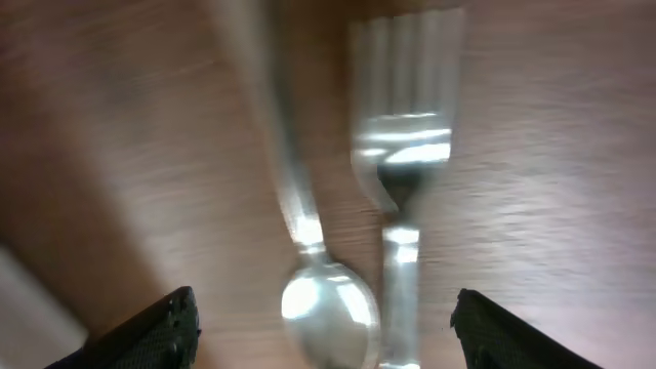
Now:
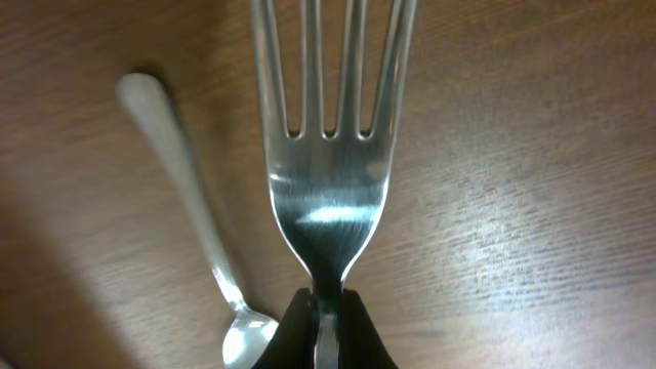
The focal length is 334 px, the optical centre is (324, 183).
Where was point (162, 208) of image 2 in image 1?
[221, 118]
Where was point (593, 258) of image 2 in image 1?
out of view
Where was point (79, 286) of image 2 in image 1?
[113, 207]
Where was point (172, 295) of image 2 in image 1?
[222, 232]
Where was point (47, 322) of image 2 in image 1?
[78, 243]
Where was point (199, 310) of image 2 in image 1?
[252, 252]
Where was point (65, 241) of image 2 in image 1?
[96, 150]
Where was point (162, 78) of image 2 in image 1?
out of view
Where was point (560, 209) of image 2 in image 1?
out of view
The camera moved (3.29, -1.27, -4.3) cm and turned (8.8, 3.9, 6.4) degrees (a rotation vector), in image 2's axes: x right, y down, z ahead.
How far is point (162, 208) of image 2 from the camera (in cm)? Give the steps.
Match in image 1: (221, 118)
Lens distortion: small
With the camera's turn undone = (221, 118) rotated by (-8.8, -3.9, -6.4) degrees = (193, 182)
Parallax in x = 193 - 162 = 31 px
Pixels from centre = 193 - 324 = -131 px
Depth = (focal length × move right - pixels from centre × move ahead) / parallax = (334 × 3.29 - (-131) × (-4.3)) / 31 = (1098.86 - 563.3) / 31 = 535.56 / 31 = 17.3 cm
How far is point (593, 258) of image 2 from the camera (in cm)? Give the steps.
Match in image 1: out of view, so can't triangulate
Depth ≈ 17.4 cm
